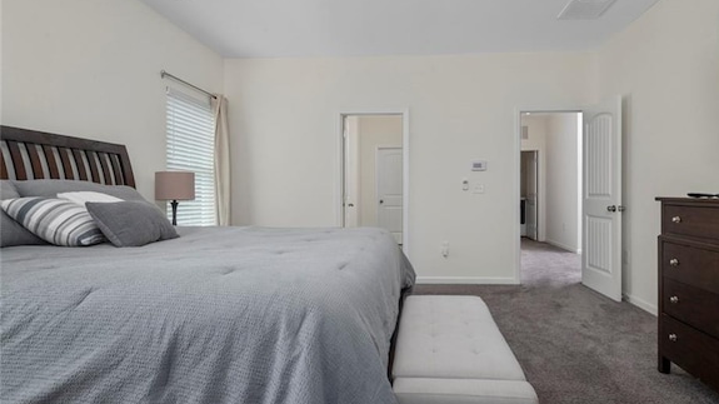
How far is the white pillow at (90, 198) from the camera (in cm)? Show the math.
Opposite edges: (60, 198), (121, 198)
Actual size ≈ 32.7 cm
Size in the image = 121 - 60 = 61 px
Focal length ≈ 350 px
Depth = focal length · actual size / size in the image = 350 · 32.7 / 61 = 187.6 cm
